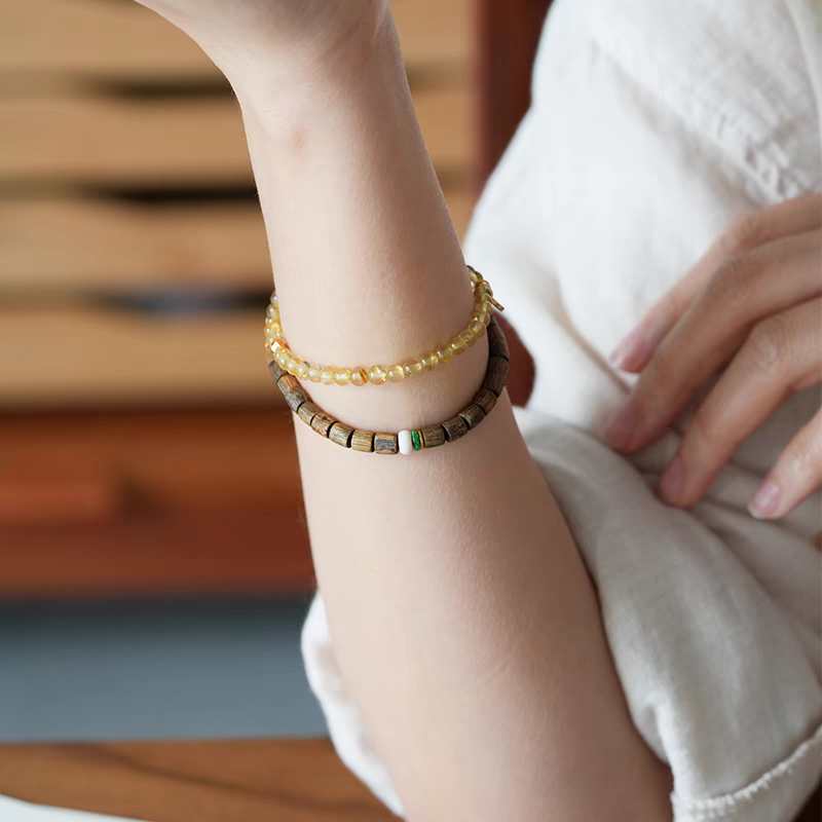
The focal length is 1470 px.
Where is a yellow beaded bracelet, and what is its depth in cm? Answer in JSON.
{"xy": [378, 370], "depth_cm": 39.8}
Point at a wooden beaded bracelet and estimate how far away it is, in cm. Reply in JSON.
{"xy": [404, 436], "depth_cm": 40.6}
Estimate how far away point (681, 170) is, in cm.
52.9
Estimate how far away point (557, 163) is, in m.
0.587
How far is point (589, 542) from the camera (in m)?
0.471
